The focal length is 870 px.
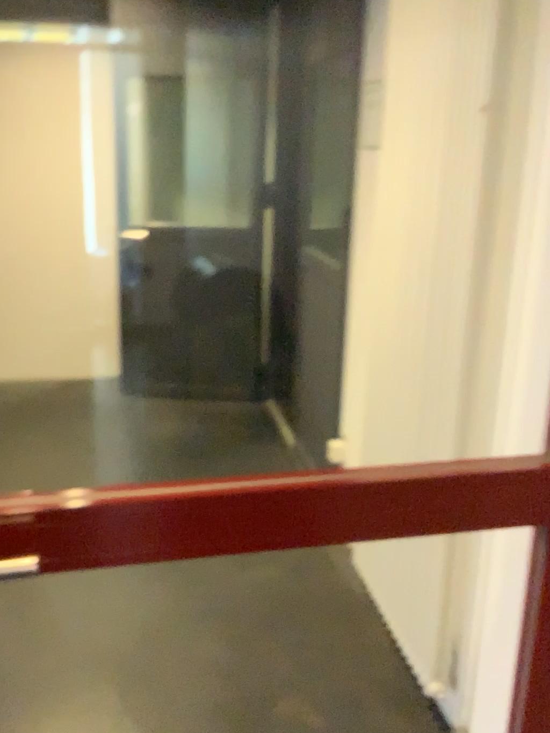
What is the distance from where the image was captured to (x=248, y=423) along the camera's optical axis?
4856 millimetres

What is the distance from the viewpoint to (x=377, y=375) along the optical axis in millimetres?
2465

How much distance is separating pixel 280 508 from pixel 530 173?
1.11 m

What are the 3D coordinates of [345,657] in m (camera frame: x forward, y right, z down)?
(2.70, 0.22, 0.91)

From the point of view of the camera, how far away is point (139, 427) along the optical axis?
4.83 meters

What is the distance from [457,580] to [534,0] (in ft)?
4.47

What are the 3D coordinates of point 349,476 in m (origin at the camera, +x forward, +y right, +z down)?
(1.17, 0.10, 0.15)

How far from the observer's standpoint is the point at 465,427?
85.4 inches

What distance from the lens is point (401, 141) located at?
2.32m

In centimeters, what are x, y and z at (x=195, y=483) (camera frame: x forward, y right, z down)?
(111, -10, 15)

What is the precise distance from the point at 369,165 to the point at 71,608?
5.73 feet

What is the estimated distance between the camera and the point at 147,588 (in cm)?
310

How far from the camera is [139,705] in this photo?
7.89 feet

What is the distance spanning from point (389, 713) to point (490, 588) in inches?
24.9

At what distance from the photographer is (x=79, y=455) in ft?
14.1

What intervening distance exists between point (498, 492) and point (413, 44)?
141 cm

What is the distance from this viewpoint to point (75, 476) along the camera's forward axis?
3.97 m
